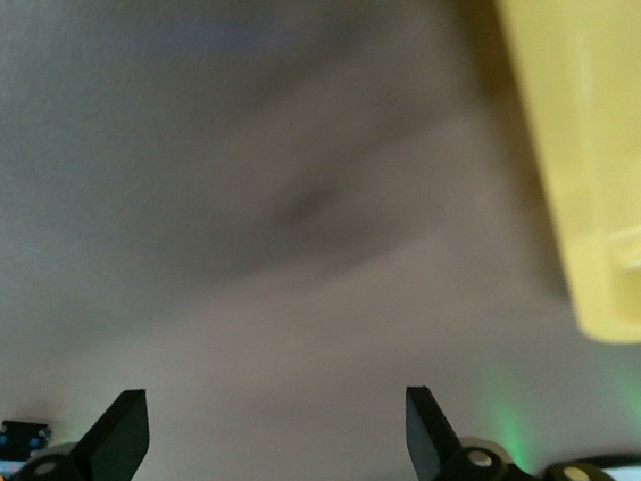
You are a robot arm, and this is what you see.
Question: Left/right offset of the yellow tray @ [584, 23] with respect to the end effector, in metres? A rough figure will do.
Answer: right: 0.09 meters

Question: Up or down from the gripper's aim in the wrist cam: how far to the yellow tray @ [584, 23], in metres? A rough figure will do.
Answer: up: 0.12 meters

